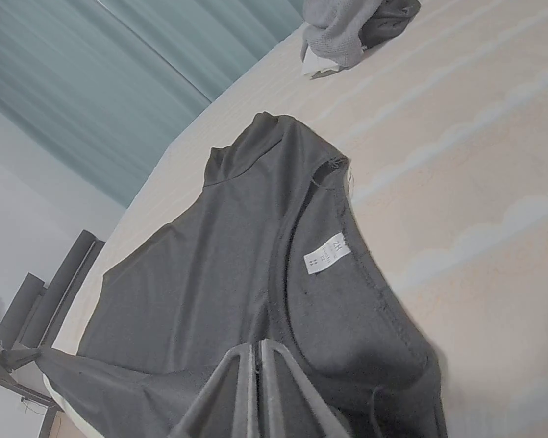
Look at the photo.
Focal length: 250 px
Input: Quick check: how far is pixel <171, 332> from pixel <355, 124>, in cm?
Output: Close to 28.0 cm.
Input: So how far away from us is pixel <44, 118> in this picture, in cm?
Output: Roughly 166.3 cm from the viewpoint.
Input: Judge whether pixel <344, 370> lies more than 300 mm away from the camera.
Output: no
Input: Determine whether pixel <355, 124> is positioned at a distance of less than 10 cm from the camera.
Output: no
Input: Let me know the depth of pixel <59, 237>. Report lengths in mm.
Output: About 1875 mm from the camera.
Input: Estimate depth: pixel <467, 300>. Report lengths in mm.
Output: About 98 mm from the camera.
